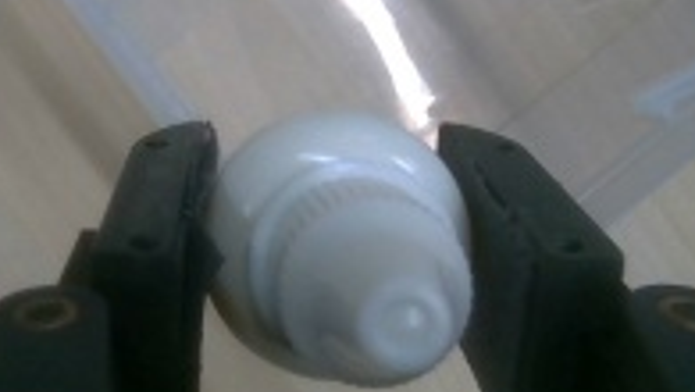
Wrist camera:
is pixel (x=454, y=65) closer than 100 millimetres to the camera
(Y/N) N
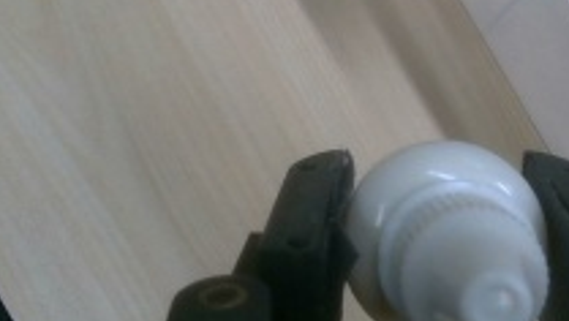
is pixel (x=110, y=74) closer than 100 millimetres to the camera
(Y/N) N
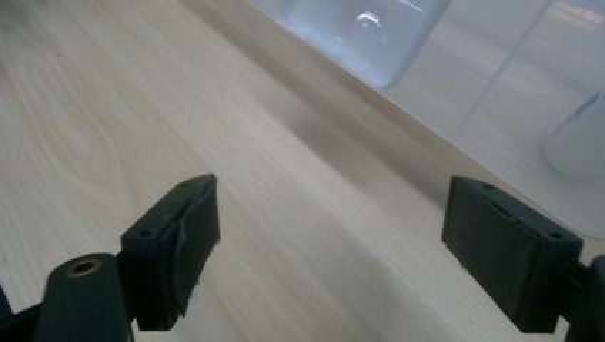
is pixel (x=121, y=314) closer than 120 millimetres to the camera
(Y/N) Y
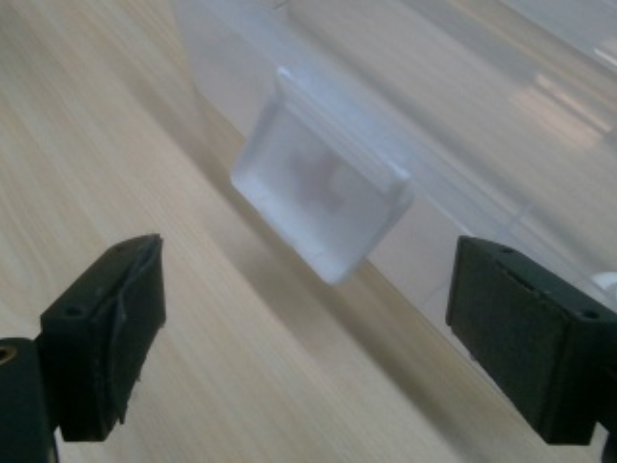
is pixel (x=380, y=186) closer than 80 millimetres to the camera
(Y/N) N
